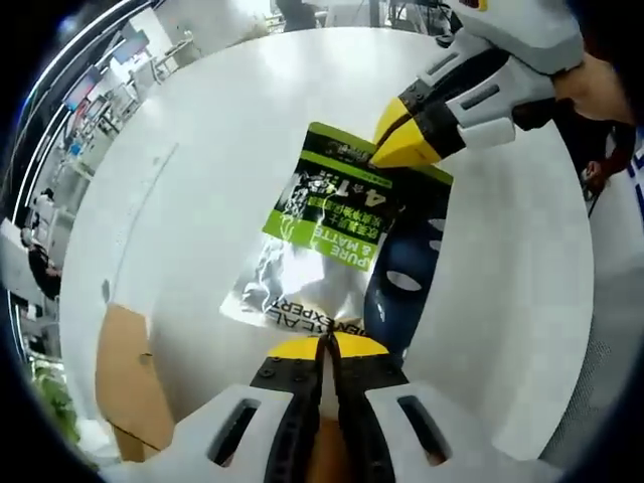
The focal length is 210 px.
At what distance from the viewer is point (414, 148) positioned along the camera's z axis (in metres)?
0.108

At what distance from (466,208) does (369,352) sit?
125 mm

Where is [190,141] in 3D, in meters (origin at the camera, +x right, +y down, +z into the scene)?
(-0.188, -0.133, 0.220)

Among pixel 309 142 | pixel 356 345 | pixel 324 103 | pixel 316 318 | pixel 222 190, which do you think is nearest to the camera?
pixel 356 345

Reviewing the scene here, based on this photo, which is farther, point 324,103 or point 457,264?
point 324,103

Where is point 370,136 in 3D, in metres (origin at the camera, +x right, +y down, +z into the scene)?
(0.037, -0.092, 0.171)

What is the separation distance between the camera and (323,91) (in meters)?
0.206

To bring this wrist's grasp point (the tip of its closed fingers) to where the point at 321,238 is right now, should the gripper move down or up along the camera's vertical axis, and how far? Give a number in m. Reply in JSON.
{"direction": "up", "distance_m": 0.051}

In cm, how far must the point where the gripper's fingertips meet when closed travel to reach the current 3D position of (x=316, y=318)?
0.6

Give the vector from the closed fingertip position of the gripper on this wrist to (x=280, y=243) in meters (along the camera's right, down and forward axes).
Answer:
(-0.031, -0.048, 0.016)

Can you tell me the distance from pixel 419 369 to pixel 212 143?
0.294 metres

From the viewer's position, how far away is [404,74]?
20.4cm

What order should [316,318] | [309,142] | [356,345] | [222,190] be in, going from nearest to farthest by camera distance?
1. [356,345]
2. [316,318]
3. [309,142]
4. [222,190]

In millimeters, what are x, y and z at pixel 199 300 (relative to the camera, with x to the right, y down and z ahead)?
(-105, 49, 144)

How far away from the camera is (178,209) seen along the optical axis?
18.0 centimetres

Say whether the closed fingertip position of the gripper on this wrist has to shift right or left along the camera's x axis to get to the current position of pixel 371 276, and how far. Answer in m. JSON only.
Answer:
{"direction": "right", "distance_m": 0.029}

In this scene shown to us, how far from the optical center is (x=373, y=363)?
72 mm

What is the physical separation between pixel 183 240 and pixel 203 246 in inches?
1.19

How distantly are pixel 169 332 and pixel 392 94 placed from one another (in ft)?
1.091

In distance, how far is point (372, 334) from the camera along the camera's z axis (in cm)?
11.8

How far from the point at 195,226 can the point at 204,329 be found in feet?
0.303

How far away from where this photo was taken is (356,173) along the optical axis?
0.147m

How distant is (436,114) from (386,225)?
7.8 cm

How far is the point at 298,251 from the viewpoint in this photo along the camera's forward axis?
0.137m

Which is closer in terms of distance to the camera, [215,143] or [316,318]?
[316,318]

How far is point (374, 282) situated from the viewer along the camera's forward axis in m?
0.128
